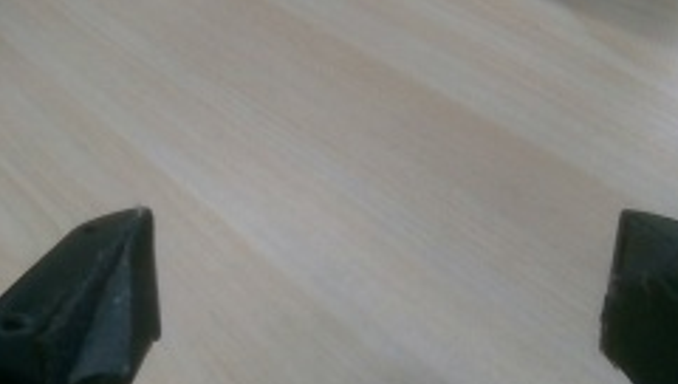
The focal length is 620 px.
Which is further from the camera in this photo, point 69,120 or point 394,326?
point 69,120

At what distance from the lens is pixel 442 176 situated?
0.614 ft

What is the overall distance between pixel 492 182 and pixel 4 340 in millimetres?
147

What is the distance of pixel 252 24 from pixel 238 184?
77 mm

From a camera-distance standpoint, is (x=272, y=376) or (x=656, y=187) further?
(x=656, y=187)

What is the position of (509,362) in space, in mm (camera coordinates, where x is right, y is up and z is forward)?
(42, -42, 153)

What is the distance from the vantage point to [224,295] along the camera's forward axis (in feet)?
0.563

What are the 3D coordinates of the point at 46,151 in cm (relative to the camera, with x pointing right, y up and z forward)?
(-10.2, 1.4, 21.1)

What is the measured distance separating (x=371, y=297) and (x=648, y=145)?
3.79 inches

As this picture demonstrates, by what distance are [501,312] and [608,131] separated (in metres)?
0.071

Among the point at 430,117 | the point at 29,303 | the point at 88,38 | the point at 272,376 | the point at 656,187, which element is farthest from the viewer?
the point at 88,38

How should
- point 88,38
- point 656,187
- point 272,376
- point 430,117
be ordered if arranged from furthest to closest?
point 88,38 > point 430,117 > point 656,187 > point 272,376

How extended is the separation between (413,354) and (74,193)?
0.121 meters

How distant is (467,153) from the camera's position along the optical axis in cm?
19.1

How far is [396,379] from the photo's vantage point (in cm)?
15.3

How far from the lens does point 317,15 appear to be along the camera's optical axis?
0.236 metres

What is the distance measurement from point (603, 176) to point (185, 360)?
129mm

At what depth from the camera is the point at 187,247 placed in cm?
18.2

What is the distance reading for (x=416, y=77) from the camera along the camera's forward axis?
0.212 meters

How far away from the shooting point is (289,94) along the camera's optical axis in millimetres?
213

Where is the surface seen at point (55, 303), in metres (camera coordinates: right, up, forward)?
(-0.032, -0.013, 0.068)

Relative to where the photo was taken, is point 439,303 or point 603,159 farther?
point 603,159

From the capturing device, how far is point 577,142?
0.189 m
